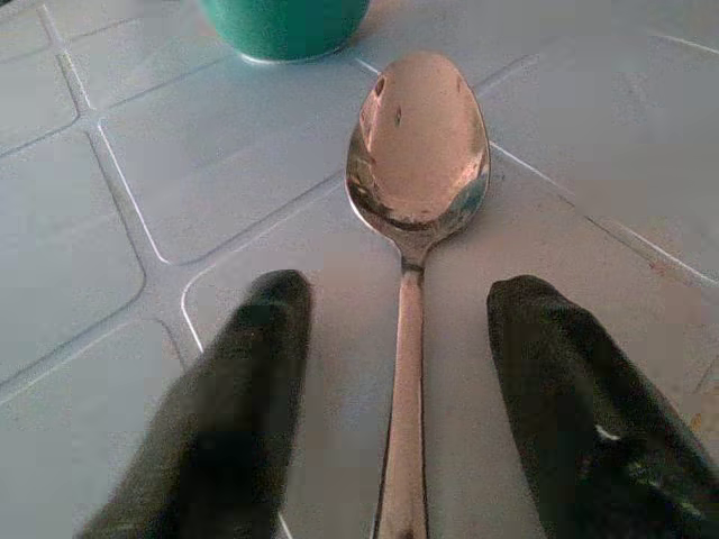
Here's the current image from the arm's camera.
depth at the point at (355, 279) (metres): 0.119
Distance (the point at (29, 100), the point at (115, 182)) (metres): 0.091
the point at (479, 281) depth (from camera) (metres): 0.114
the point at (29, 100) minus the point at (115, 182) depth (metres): 0.047
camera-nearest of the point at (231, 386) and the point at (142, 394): point at (231, 386)
